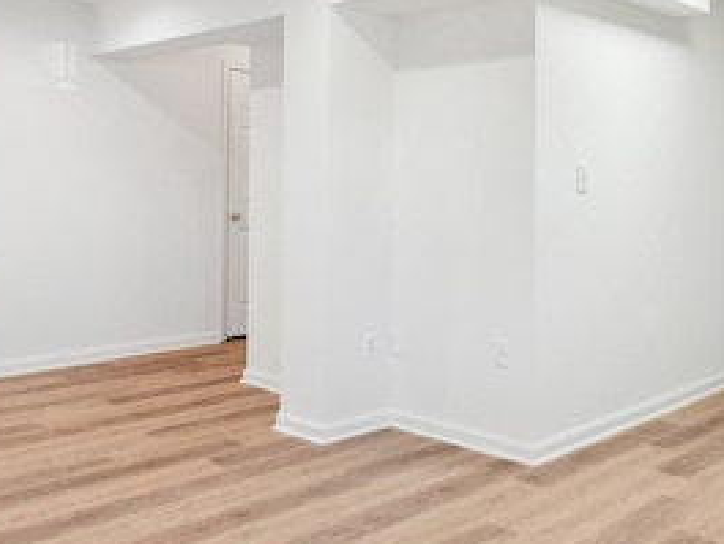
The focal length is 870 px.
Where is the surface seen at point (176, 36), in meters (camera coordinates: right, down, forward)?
(-1.11, -1.41, 5.17)

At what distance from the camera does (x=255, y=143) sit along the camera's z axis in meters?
5.27

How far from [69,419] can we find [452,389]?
2.03 metres

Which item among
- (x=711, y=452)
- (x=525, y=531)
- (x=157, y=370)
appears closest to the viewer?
(x=525, y=531)

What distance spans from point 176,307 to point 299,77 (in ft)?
9.27

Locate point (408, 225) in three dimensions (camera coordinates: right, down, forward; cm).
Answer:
(24, -24, 441)

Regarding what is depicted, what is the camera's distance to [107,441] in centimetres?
433

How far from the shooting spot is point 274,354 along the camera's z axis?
535 centimetres

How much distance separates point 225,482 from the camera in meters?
3.74

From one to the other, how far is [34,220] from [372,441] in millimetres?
2951

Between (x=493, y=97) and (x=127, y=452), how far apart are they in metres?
2.35

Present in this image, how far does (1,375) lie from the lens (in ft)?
18.8

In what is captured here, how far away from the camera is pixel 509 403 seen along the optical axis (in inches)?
158

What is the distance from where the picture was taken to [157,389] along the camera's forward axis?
17.6 feet

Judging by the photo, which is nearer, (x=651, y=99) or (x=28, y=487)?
(x=28, y=487)

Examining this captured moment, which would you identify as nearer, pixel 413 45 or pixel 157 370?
pixel 413 45

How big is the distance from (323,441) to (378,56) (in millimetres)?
1893

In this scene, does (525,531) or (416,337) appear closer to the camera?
(525,531)

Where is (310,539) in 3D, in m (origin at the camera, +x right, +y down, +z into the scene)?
(-0.17, 0.91, 3.14)

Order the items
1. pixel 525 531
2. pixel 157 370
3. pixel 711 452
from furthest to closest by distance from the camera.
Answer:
pixel 157 370 > pixel 711 452 > pixel 525 531

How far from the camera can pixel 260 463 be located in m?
3.97

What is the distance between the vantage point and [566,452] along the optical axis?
4.05 metres

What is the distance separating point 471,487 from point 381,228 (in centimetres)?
140
